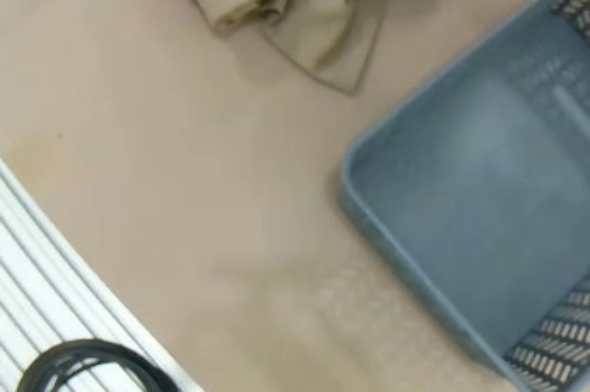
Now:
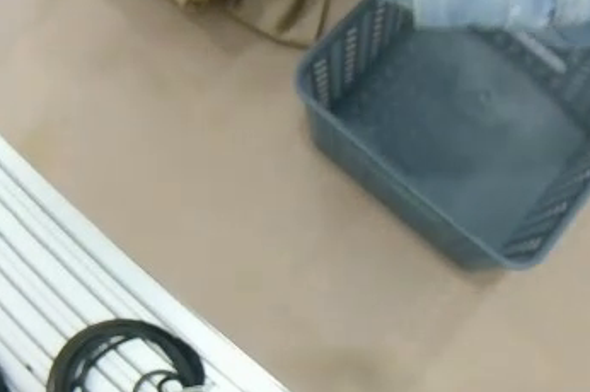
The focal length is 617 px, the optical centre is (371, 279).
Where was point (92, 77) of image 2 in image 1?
[97, 86]
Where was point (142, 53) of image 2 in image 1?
[157, 67]
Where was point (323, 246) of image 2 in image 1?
[333, 321]
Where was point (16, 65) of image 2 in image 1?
[11, 55]
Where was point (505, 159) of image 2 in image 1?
[536, 250]
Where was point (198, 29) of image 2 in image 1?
[227, 48]
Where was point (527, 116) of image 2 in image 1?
[567, 206]
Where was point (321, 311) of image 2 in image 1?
[322, 388]
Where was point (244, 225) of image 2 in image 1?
[251, 287]
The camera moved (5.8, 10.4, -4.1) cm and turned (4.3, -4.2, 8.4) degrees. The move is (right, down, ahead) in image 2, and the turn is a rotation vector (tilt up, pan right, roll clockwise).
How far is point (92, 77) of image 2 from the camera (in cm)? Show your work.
Same point in image 1: (97, 86)
Lens distortion: too large to triangulate
Depth by eye ≈ 54.7 cm
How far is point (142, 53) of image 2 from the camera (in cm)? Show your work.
Same point in image 1: (157, 67)
Lens distortion: too large to triangulate
Depth by eye ≈ 55.3 cm
